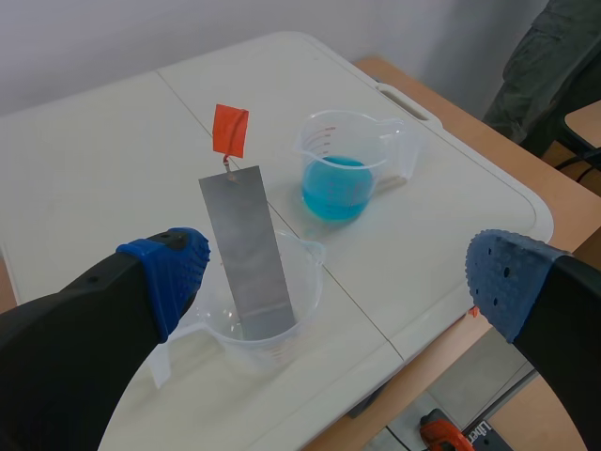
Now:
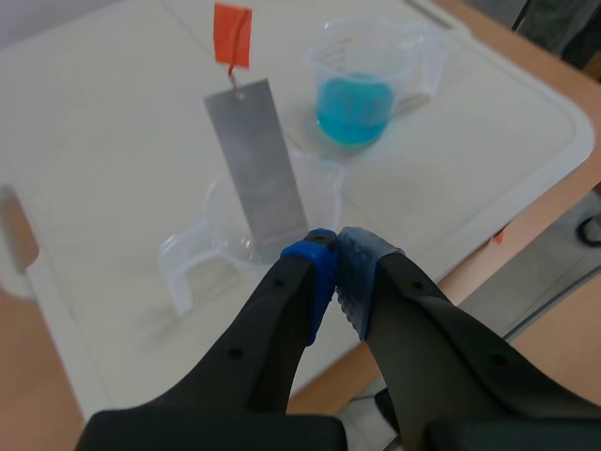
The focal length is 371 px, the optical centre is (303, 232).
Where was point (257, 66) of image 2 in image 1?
[248, 144]
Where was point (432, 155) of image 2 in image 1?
[408, 234]
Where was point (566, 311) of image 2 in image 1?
[541, 387]
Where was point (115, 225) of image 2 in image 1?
hidden
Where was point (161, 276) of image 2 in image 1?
hidden
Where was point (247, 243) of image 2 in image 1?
[229, 314]
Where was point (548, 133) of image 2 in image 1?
[513, 218]
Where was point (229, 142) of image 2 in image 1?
[220, 220]
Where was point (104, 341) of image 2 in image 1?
hidden
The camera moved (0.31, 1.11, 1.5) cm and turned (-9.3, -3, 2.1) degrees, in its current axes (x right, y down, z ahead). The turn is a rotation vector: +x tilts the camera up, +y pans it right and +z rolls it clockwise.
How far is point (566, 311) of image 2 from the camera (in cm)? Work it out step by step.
In image 1: (541, 387)
Lens distortion: small
With the camera's turn undone = (541, 387) rotated by (9.3, 3, -2.1) degrees = (561, 315)
Parallax in x = 561 − 566 = -5 px, too small to triangulate
Depth ≈ 51.0 cm
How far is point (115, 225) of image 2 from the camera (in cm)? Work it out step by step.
In image 1: hidden, so can't triangulate
Depth ≈ 32.9 cm
